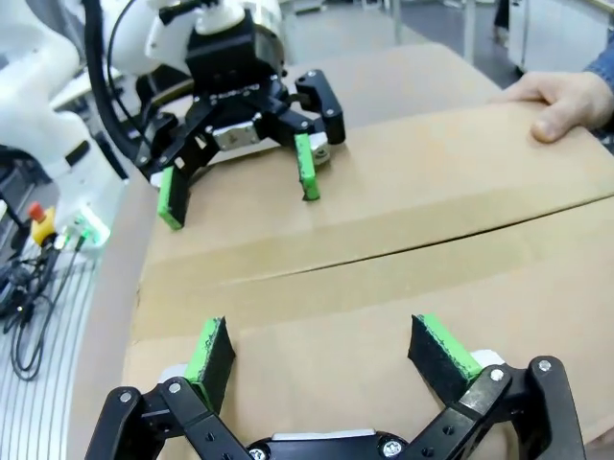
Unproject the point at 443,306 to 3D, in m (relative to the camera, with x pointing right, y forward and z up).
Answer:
(0.061, 0.146, -0.030)

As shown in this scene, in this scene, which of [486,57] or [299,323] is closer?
[299,323]

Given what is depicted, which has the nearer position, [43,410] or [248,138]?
[248,138]

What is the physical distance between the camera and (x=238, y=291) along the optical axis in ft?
0.575

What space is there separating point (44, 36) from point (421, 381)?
2.182 ft

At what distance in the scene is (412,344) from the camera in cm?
12.4

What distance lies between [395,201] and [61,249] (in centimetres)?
62.5

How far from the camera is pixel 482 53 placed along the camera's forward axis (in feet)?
7.956

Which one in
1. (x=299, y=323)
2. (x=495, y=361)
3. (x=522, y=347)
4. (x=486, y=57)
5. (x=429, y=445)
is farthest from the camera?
(x=486, y=57)

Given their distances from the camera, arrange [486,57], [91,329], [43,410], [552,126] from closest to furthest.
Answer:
[552,126] < [91,329] < [43,410] < [486,57]

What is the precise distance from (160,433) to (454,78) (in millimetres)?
601

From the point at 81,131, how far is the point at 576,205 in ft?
2.181

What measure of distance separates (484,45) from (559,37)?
48.83 inches

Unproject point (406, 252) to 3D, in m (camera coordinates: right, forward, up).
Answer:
(0.050, 0.171, -0.007)

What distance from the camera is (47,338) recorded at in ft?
1.598

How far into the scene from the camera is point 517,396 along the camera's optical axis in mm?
81

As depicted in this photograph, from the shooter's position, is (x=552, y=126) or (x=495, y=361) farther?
(x=552, y=126)

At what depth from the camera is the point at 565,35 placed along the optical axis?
1.365 m

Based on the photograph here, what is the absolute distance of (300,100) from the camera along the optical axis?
9.67 inches

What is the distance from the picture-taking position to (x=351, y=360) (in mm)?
134

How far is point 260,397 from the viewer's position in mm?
132

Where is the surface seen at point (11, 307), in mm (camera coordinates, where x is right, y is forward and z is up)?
(-611, 523, -143)

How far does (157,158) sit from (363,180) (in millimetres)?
149
